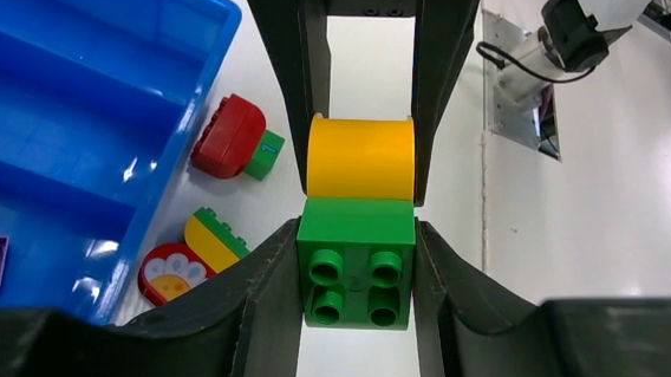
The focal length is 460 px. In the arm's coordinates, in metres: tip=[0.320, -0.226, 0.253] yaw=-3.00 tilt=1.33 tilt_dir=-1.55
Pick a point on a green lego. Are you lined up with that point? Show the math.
Green lego: pixel (354, 244)
Spot straight below the gripper: (357, 231)
Offset right in the image ≈ -0.010 m
Offset up in the image ≈ -0.011 m
Image right, in the arm's axes = (cos(yaw), sin(yaw)) = (cos(-3.00), sin(-3.00)) = (-0.990, -0.141)
Image up, in the arm's axes = (-sin(yaw), cos(yaw)) = (0.141, -0.990)
Move = offset right · image right + offset up · image up = -0.010 · (-0.990, -0.141) + (-0.011) · (0.141, -0.990) = (0.008, 0.012) m
Goal = tip + move = (0.320, -0.226) + (0.008, 0.012) = (0.328, -0.214) m
Distance to move = √(0.008² + 0.012²) = 0.014 m
Lined up (within 0.02 m)? 0.014 < 0.02, so yes
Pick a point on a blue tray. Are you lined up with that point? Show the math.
Blue tray: pixel (112, 43)
Spot straight below the gripper: (357, 231)
Offset right in the image ≈ -0.122 m
Offset up in the image ≈ 0.216 m
Image right, in the arm's axes = (cos(yaw), sin(yaw)) = (cos(-3.00), sin(-3.00)) = (-0.990, -0.141)
Image up, in the arm's axes = (-sin(yaw), cos(yaw)) = (0.141, -0.990)
Move = offset right · image right + offset up · image up = -0.122 · (-0.990, -0.141) + 0.216 · (0.141, -0.990) = (0.151, -0.197) m
Goal = tip + move = (0.320, -0.226) + (0.151, -0.197) = (0.471, -0.423) m
Distance to move = √(0.151² + (-0.197)²) = 0.248 m
Lined up (within 0.02 m)? 0.248 ≥ 0.02, so no
